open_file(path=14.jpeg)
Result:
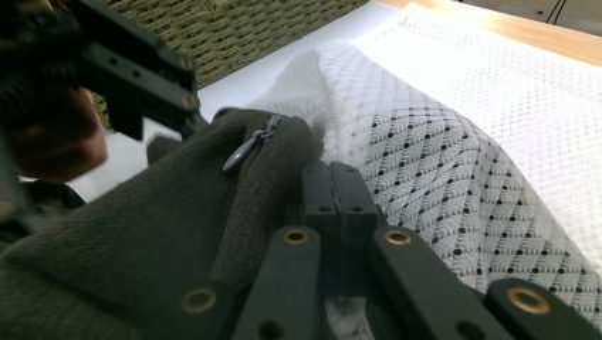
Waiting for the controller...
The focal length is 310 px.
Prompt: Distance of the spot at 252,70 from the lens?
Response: 0.350 m

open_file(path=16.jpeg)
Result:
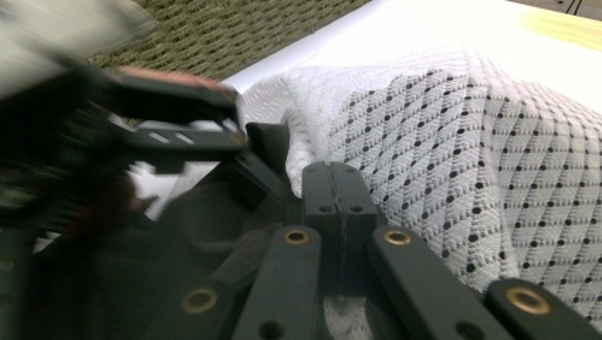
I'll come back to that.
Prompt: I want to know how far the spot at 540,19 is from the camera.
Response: 0.353 m

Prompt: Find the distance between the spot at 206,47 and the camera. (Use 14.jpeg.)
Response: 0.317 m

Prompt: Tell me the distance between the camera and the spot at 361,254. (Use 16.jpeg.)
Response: 0.080 m

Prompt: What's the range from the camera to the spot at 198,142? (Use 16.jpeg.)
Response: 0.140 m

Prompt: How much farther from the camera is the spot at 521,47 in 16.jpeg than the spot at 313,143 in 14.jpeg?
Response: 0.168 m

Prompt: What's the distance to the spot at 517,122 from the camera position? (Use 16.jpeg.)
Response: 0.095 m

